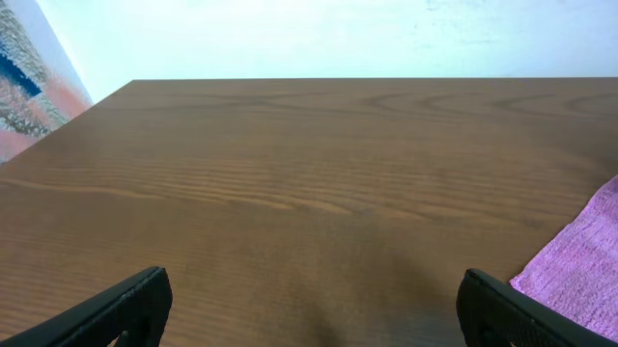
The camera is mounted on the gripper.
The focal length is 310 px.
depth of the spot at <428, 268> (cm):
26.7
est. distance the spot at <474, 201> to the spot at <119, 266> (cm):
35.7
nearer of the spot at <558, 288> and the spot at <119, 266>:
spot at <558, 288>
the spot at <474, 201> camera range (cm):
32.2
